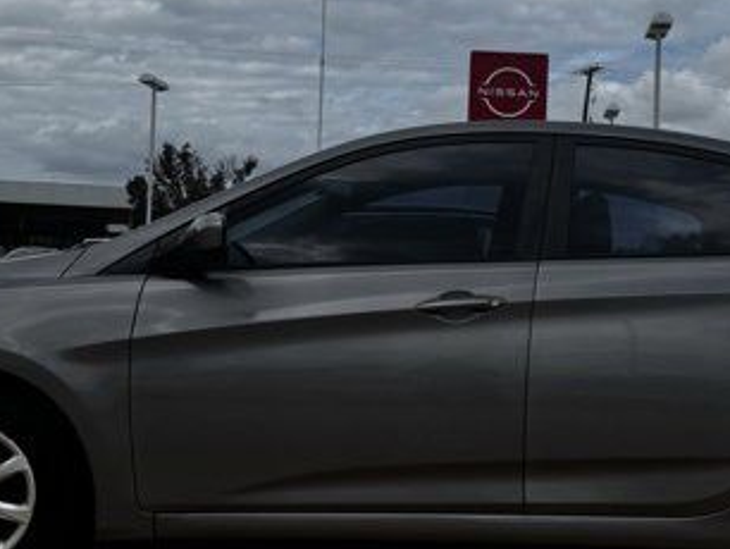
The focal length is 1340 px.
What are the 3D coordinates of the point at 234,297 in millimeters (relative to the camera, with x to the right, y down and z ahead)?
(-435, 75, 4584)

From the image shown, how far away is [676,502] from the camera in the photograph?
4.44m

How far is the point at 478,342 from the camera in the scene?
446cm

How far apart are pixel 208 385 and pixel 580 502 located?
4.24ft

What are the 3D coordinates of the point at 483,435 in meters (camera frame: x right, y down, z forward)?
(0.39, 0.53, 4.45)

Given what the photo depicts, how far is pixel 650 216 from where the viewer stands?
15.3ft

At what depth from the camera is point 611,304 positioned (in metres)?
4.47

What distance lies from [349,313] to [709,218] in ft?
4.31

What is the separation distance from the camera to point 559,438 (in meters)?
4.43

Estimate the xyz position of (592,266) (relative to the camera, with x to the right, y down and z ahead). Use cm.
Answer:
(78, -3, 455)

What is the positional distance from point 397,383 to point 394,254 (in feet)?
1.55

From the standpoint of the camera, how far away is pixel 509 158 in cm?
476

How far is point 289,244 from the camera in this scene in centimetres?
470

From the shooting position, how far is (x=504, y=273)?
14.9ft

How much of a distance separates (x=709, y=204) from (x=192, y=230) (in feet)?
5.92

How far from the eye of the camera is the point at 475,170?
476 cm

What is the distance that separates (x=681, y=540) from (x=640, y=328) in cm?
72

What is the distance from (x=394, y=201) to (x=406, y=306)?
1.42 ft
